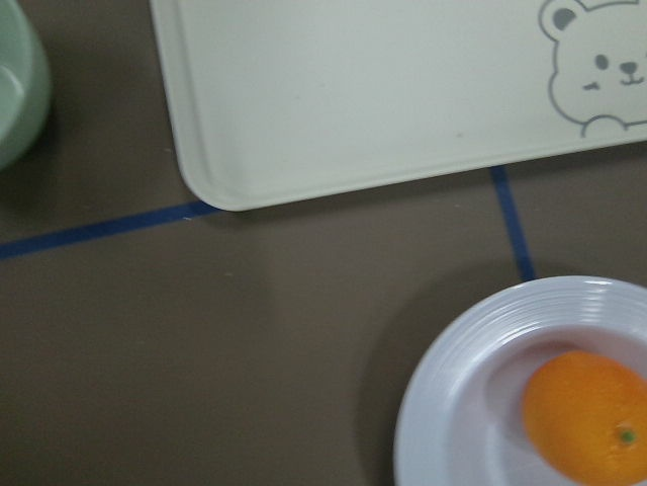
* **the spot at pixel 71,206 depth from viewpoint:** 30.6 cm
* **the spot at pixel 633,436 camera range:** 23.3 cm
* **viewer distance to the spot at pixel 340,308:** 31.5 cm
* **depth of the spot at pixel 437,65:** 32.4 cm
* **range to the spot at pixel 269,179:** 31.5 cm
